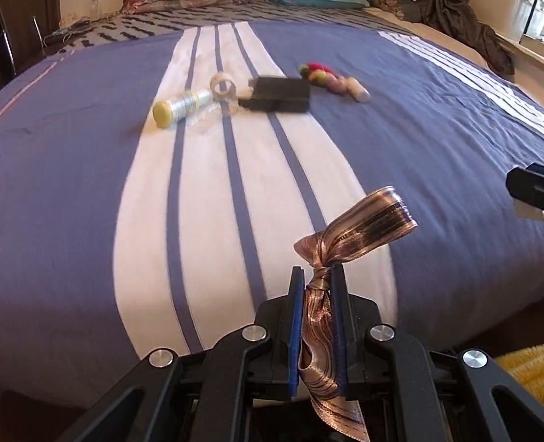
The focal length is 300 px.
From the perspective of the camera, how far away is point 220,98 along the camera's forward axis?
368 mm

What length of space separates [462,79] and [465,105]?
219 millimetres

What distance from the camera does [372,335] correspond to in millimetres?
75

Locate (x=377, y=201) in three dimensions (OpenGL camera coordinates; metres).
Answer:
(0.044, 0.008, -0.120)

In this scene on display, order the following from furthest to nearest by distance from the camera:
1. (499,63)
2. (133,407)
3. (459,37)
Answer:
(459,37), (499,63), (133,407)

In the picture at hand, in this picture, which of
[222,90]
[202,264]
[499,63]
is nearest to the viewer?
[202,264]

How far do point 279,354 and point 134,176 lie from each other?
237mm

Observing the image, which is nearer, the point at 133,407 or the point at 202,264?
the point at 133,407

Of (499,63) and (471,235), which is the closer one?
(471,235)

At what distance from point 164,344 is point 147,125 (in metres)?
0.249

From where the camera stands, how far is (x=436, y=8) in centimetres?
107.3

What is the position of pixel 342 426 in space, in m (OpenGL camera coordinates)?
(0.023, -0.078, -0.092)

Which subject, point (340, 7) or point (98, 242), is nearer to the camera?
point (98, 242)

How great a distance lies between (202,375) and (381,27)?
134.0 cm

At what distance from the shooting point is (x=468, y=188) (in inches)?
9.93

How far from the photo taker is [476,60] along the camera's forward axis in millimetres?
870

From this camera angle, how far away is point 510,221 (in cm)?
23.8

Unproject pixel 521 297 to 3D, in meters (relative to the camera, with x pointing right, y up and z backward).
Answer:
(0.301, -0.103, -0.270)

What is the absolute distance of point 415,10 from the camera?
3.944 feet

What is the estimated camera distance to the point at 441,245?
0.222m

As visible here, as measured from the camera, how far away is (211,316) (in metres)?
0.196

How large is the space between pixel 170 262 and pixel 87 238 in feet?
0.260

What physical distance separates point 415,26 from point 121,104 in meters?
1.430
